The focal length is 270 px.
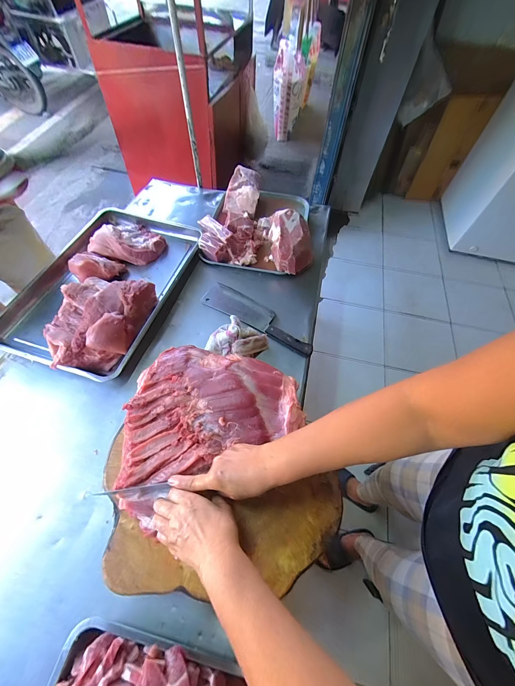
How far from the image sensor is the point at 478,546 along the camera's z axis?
0.27 m

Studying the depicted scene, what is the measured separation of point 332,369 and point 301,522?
1.04 m

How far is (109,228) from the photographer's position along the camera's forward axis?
863mm

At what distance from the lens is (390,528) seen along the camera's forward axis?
41.39 inches

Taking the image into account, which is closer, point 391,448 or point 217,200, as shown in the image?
point 391,448

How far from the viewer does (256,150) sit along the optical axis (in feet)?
6.56

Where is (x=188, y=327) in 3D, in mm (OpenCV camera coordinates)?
(-194, -43, 762)

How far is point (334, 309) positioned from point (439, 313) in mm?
624

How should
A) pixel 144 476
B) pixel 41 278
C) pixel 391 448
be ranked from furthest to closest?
pixel 41 278
pixel 144 476
pixel 391 448

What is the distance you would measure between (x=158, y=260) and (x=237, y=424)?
659 mm

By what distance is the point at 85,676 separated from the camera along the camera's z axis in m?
0.38

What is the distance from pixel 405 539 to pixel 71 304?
1388mm

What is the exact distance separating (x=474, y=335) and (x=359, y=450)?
174.4 centimetres

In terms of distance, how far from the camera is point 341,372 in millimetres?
1423

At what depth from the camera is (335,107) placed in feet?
4.51

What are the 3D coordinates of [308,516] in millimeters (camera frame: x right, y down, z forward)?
(85, 291, 454)

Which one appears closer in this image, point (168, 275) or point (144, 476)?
point (144, 476)

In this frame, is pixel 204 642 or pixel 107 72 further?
pixel 107 72

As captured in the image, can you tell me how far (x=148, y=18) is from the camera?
1607 mm

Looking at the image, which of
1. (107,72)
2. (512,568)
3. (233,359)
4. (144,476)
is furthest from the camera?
(107,72)

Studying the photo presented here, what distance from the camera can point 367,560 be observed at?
2.761ft

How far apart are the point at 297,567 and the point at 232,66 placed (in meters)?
2.37

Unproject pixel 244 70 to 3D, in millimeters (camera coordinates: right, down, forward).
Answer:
(-81, -1676, 1662)
